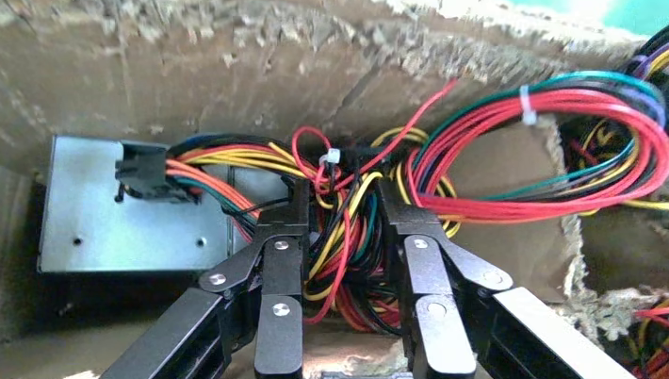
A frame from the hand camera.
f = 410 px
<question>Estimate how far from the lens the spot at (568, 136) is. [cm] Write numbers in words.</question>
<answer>Eighteen centimetres</answer>
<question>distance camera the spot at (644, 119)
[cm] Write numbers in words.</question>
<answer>Fourteen centimetres</answer>
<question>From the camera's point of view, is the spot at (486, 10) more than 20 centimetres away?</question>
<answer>No</answer>
